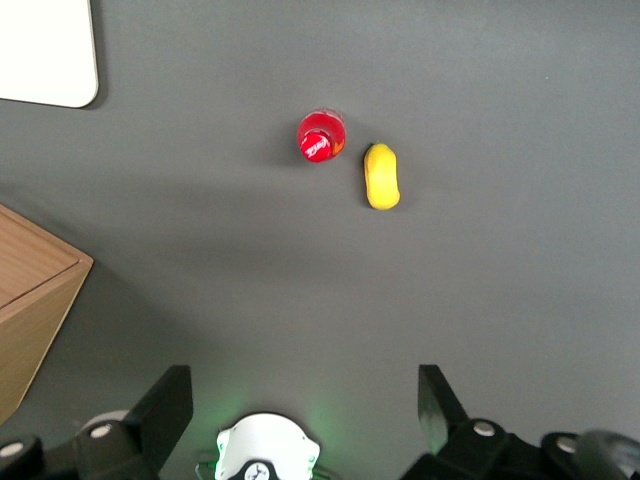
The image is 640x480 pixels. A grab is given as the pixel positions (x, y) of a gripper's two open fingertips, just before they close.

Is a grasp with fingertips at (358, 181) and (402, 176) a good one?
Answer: Yes

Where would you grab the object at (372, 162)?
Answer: [[357, 178], [401, 172]]

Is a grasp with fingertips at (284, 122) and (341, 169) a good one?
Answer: Yes

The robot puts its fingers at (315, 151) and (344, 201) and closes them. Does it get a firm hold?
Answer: No

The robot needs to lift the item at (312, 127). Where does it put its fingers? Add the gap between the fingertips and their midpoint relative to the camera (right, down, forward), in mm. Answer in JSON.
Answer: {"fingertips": [[294, 121], [345, 147]], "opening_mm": 53, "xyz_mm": [-4, -98, 358]}

